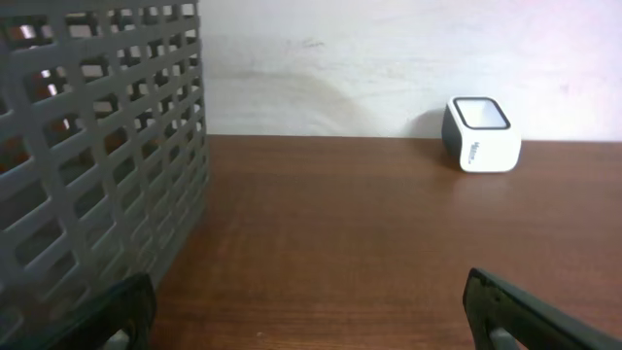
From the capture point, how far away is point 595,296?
29.4 centimetres

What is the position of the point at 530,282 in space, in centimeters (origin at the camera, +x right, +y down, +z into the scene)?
(21.5, 10.6, 30.9)

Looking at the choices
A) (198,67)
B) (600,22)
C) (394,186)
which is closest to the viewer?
(198,67)

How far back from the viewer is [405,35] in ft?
1.759

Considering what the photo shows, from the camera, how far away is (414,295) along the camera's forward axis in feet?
0.975

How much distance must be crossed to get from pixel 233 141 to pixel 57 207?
1.498 feet

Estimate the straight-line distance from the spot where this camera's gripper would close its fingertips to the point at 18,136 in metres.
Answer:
0.143

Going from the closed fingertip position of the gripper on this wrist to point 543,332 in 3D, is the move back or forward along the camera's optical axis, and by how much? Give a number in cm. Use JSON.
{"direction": "back", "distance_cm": 3.1}

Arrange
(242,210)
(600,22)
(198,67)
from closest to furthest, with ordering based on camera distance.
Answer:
(198,67) < (242,210) < (600,22)

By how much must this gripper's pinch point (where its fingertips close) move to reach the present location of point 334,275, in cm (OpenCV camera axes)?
(2.3, 6.8, 22.4)

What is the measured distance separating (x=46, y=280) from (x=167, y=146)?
0.139 metres

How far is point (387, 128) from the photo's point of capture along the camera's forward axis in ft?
2.034

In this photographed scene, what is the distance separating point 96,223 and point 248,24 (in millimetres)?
456

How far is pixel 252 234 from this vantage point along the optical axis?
0.373 m

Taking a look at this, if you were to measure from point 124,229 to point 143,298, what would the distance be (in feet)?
0.518

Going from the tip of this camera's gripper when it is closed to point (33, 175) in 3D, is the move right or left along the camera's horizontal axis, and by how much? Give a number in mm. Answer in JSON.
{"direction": "left", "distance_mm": 128}

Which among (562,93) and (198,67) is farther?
(562,93)

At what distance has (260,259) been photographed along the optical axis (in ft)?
1.111

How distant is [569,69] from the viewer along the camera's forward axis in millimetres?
543

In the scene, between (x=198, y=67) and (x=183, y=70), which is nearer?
(x=183, y=70)

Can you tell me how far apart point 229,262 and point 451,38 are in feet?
1.640

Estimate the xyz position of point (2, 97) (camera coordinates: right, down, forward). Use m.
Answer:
(-0.127, -0.032, 0.128)

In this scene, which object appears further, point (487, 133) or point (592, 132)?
point (592, 132)

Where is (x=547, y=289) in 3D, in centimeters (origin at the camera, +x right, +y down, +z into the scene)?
(22.6, 11.0, 30.0)

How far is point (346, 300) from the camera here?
292 millimetres

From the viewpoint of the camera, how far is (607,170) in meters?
0.500

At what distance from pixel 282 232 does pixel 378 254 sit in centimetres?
11.4
